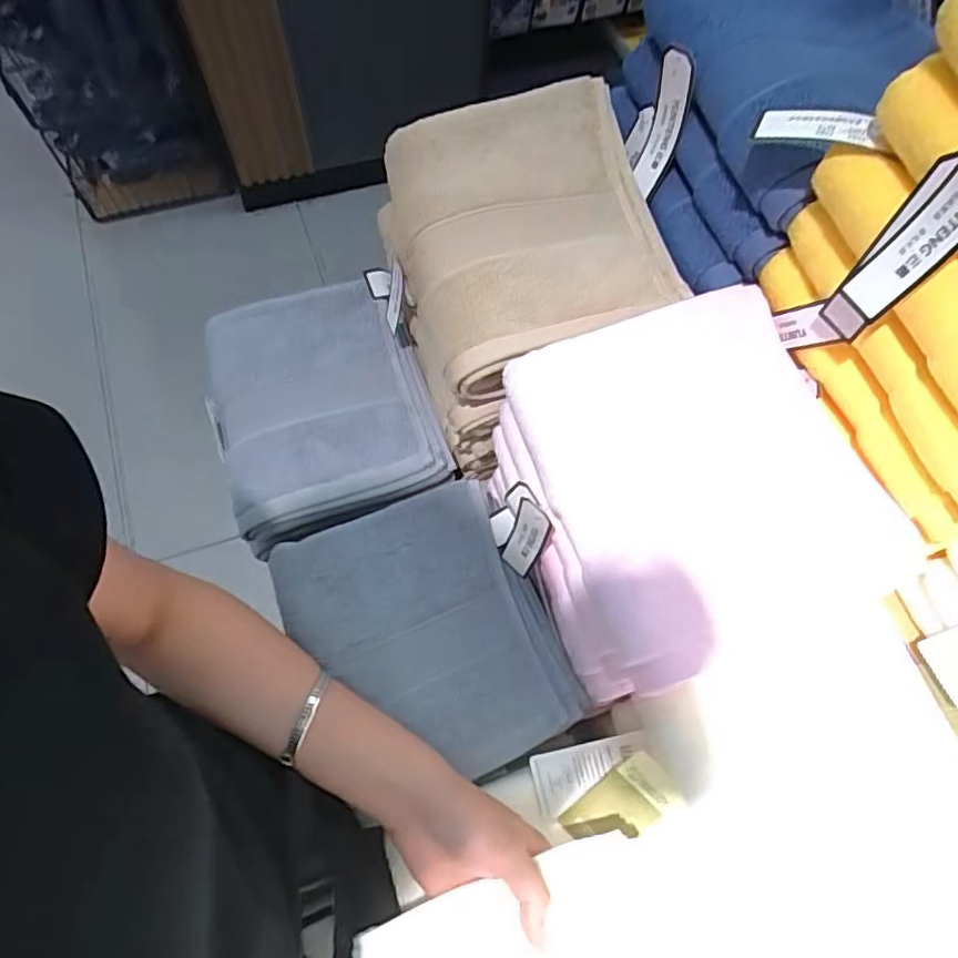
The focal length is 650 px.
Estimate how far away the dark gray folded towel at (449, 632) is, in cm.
44.1
